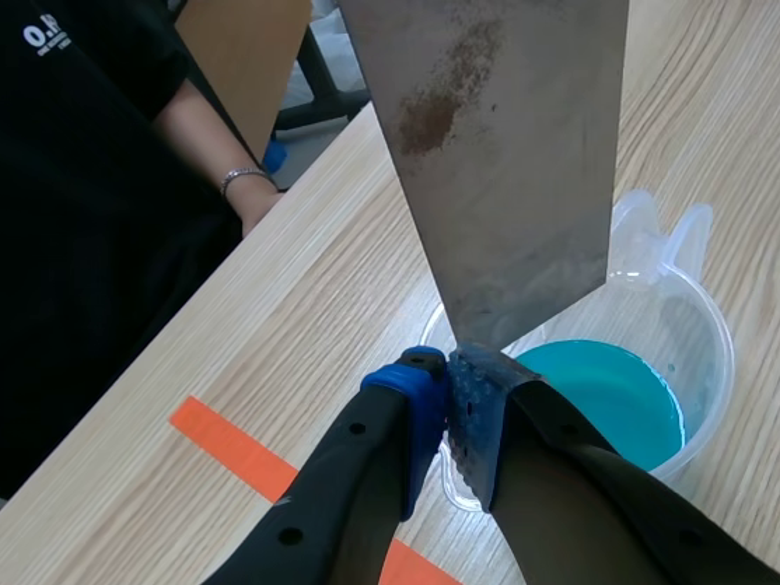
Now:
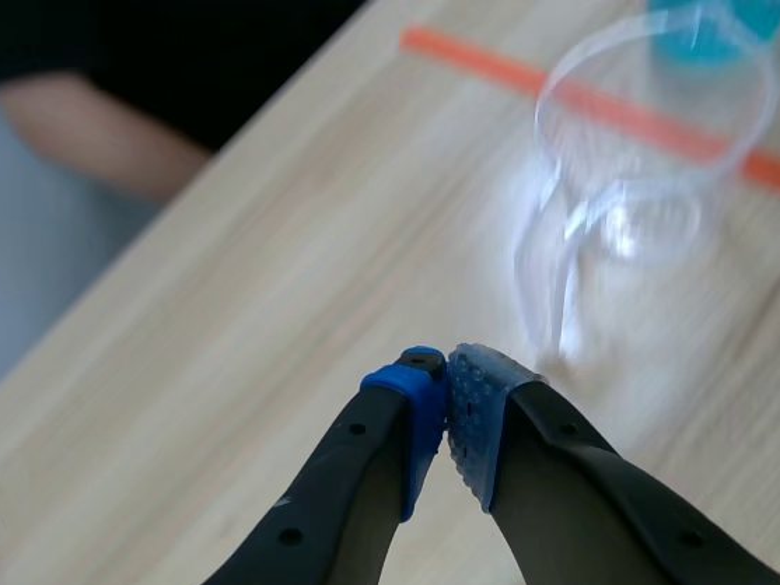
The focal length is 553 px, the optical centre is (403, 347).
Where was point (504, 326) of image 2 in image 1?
out of view
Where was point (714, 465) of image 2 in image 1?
out of view
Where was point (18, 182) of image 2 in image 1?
out of view
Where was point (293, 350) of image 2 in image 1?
out of view
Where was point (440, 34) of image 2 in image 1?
[222, 461]
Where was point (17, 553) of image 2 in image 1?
out of view
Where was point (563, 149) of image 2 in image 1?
out of view
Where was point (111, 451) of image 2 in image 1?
out of view
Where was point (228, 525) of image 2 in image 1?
out of view
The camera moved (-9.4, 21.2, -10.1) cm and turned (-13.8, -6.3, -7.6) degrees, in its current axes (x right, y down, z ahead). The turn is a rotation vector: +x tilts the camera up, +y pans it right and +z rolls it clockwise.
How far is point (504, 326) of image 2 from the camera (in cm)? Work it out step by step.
In image 1: out of view, so can't triangulate
Depth by eye ≈ 29.9 cm
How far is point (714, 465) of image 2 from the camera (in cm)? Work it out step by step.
In image 1: out of view, so can't triangulate
Depth by eye ≈ 23.9 cm
